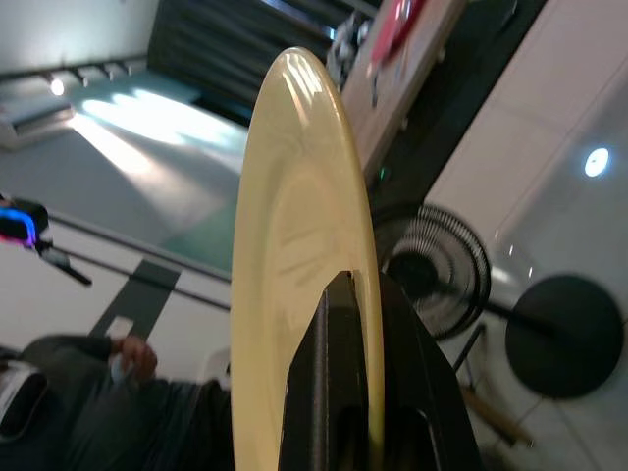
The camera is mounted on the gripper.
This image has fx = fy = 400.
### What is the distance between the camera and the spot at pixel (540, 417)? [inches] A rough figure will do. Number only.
36

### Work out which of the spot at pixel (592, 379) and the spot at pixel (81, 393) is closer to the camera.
spot at pixel (592, 379)

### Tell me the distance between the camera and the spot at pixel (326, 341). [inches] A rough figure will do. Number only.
3

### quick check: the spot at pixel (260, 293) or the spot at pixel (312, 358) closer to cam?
spot at pixel (312, 358)

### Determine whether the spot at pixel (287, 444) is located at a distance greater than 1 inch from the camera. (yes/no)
Yes

